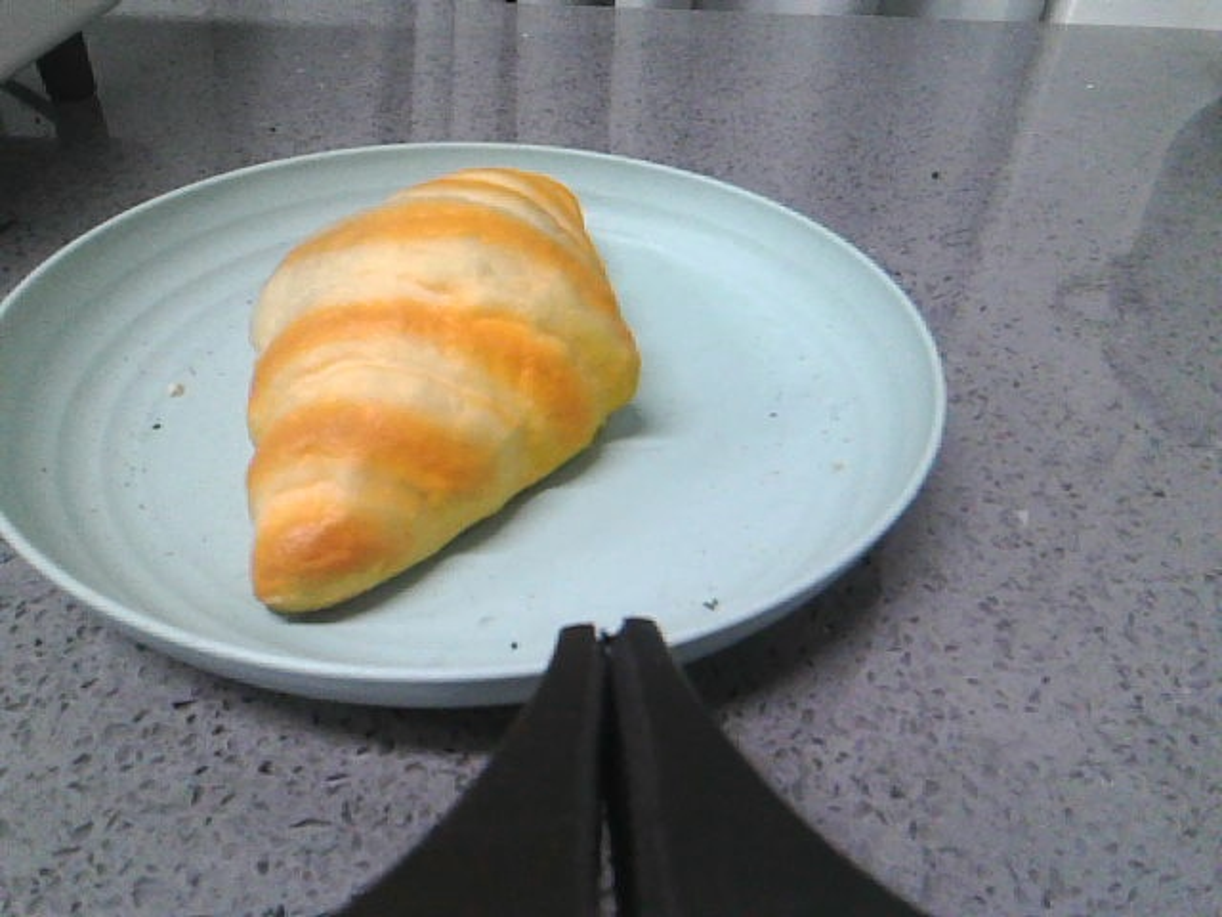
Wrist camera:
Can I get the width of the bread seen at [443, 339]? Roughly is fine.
About 0.09 m, judging by the image.
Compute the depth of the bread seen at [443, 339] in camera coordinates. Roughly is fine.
Roughly 0.19 m.
